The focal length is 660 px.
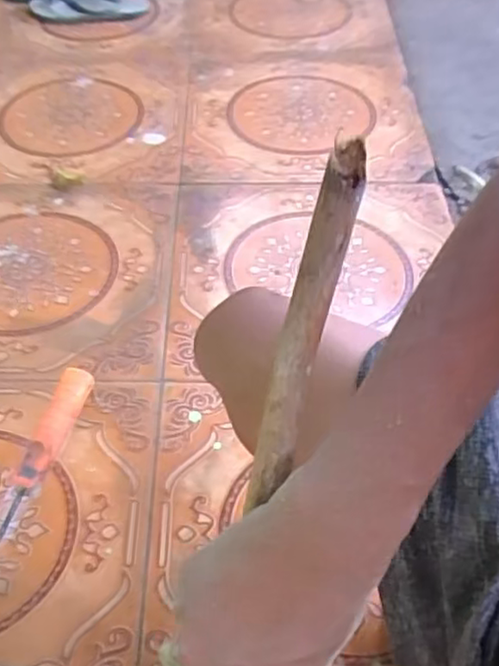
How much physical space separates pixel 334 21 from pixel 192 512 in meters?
1.15

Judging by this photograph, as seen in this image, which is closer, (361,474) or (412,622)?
(361,474)

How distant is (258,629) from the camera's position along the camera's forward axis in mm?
256

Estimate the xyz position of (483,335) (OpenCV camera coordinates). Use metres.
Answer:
(0.096, 0.002, 0.283)

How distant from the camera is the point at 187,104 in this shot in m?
1.24

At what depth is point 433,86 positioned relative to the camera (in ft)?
4.31

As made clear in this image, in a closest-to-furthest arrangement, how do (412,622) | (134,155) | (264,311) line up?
1. (412,622)
2. (264,311)
3. (134,155)

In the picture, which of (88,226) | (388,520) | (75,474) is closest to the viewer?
(388,520)

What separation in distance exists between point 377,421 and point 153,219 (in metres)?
0.79

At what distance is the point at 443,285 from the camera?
299 mm

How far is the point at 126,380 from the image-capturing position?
78.8 cm

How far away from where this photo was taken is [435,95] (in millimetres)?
1292

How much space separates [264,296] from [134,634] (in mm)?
329

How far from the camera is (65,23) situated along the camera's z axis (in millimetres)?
1455

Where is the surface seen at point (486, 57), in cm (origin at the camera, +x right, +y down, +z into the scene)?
(45.0, -51.8, 139.8)

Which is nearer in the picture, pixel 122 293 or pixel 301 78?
pixel 122 293

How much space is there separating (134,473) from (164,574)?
12.1 cm

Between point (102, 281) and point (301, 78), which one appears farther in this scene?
point (301, 78)

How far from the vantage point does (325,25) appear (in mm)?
1445

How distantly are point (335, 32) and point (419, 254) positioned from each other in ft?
2.23

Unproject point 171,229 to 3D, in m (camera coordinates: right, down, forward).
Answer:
(-0.117, -0.149, 0.995)

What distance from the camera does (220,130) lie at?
118.1 cm

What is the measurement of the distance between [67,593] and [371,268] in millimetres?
584
